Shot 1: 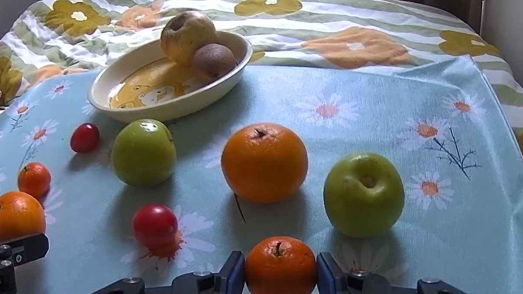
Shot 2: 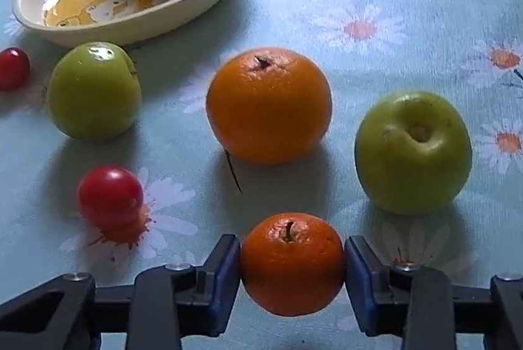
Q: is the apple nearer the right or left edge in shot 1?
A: right
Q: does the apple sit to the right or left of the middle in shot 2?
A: right
